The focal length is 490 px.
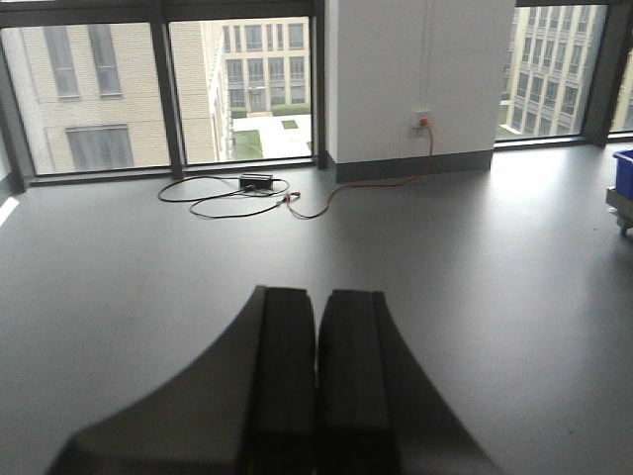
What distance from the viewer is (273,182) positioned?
8.859ft

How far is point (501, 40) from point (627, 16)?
89.2 centimetres

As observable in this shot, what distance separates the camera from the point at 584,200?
2.342 metres

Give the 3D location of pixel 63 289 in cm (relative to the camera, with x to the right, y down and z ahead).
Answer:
(-90.2, 27.8, 181.1)

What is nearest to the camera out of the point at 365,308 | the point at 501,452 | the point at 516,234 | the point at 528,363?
the point at 365,308

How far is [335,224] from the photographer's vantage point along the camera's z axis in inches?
87.34

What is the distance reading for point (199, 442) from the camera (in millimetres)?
72

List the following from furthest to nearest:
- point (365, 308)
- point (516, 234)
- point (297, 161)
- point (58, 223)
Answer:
point (297, 161), point (58, 223), point (516, 234), point (365, 308)

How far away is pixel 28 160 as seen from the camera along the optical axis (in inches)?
107.35

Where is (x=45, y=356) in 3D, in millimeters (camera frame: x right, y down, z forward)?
(-792, 429, 1474)

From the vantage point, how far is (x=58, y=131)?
2741 mm

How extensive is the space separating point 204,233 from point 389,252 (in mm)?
831

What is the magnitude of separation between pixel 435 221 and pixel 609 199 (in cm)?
68.0

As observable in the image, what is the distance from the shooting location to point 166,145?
2837 millimetres

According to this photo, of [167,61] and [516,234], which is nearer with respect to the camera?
[516,234]

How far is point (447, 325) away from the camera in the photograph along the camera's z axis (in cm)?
154.1

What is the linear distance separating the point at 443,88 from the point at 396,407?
2.680 m

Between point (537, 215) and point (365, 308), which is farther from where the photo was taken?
point (537, 215)

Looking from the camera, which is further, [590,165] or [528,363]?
[590,165]

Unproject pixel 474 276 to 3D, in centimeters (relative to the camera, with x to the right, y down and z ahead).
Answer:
(61.1, 22.7, 178.7)

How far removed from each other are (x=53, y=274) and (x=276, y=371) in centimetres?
207.6

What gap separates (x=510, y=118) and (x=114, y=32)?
7.774 feet

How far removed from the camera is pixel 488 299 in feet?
5.447
